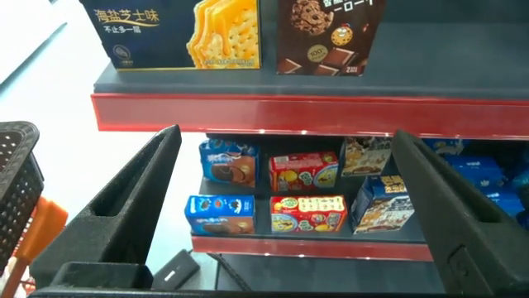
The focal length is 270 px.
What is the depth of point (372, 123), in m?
0.275
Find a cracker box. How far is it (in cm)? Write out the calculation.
Pixel: (302, 213)
Edges: (271, 214), (346, 213)
Size in the image = sqrt((346 - 271)^2 + (214 - 213)^2) = 75 px
Actual size ≈ 14.5 cm
Depth = focal length * actual size / size in the image = 270 * 14.5 / 75 = 52.2 cm
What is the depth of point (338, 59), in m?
0.263
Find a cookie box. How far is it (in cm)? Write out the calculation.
Pixel: (219, 214)
Edges: (185, 215), (254, 215)
Size in the image = 254 - 185 = 69 px
Actual size ≈ 13.1 cm
Depth = focal length * actual size / size in the image = 270 * 13.1 / 69 = 51.3 cm
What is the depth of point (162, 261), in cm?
101.3
